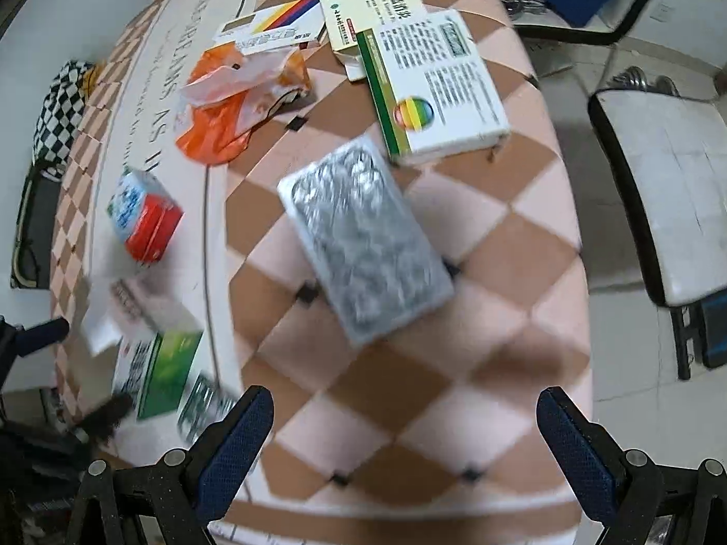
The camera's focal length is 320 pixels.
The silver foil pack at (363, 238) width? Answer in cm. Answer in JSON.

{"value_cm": 6.7}

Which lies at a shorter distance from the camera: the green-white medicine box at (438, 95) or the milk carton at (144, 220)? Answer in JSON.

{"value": "green-white medicine box"}

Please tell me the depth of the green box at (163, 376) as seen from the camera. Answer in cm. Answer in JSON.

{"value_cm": 17.7}

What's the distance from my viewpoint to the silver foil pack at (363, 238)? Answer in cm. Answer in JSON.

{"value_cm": 18.2}

